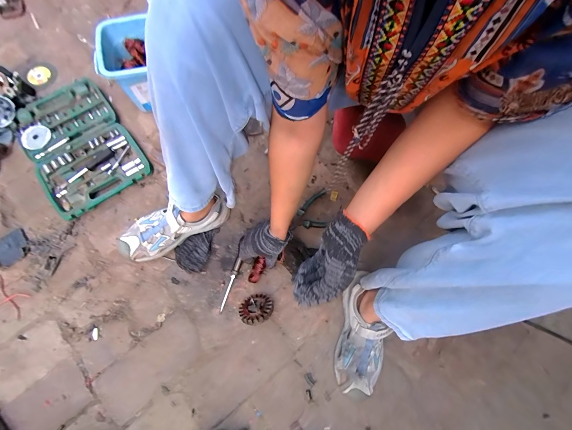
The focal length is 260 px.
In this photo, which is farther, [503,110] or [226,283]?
[226,283]

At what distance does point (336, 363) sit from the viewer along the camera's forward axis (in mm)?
566

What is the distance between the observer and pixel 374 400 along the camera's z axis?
0.576 m

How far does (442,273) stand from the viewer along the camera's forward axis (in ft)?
1.106

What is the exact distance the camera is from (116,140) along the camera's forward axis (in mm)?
711

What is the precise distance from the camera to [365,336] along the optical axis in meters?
0.530

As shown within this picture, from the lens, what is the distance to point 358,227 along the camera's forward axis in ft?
1.242

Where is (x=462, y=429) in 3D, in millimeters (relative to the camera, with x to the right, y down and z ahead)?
(396, 481, 574)

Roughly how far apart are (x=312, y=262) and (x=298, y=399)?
0.342 metres

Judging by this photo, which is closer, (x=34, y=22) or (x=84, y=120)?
(x=84, y=120)

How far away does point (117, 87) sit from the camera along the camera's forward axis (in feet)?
2.651

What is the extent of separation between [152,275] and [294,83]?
57.3cm

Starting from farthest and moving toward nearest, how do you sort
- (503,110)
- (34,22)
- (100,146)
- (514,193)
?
(34,22) → (100,146) → (503,110) → (514,193)

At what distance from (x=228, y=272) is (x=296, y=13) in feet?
1.796

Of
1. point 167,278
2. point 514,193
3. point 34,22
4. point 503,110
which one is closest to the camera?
point 514,193

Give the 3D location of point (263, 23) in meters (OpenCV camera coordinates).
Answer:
(-0.023, -0.186, 0.250)

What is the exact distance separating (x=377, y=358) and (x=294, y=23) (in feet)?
2.018

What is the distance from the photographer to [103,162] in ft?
2.250

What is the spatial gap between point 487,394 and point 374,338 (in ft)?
1.105

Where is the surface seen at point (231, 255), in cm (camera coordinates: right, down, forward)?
(-14.1, 10.4, 65.8)

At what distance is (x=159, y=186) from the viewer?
0.712 m

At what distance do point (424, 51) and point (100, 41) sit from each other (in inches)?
31.22

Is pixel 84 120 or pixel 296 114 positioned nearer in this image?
pixel 296 114
